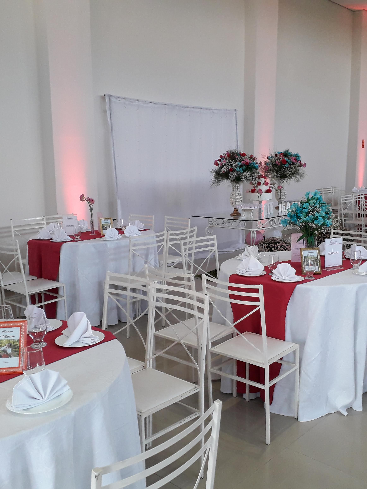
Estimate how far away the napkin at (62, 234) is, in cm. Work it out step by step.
Opposite edges: (51, 239), (72, 239)
Physical size ≈ 18.8 cm
Size in pixels = 72 - 51 = 21 px
Focal length ≈ 510 px
Distance = focal length · physical size / size in pixels = 510 · 18.8 / 21 = 456.6 cm
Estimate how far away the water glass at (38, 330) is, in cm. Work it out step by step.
Opposite edges: (40, 311), (40, 348)
Physical size ≈ 14.5 cm
Size in pixels = 348 - 311 = 37 px
Distance = focal length · physical size / size in pixels = 510 · 14.5 / 37 = 199.9 cm
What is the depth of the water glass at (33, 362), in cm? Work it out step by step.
Opposite edges: (30, 345), (30, 374)
Physical size ≈ 9.3 cm
Size in pixels = 374 - 345 = 29 px
Distance = focal length · physical size / size in pixels = 510 · 9.3 / 29 = 163.6 cm
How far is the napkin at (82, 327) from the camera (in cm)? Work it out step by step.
Opposite edges: (66, 340), (98, 340)
Physical size ≈ 13.7 cm
Size in pixels = 98 - 66 = 32 px
Distance = focal length · physical size / size in pixels = 510 · 13.7 / 32 = 218.3 cm
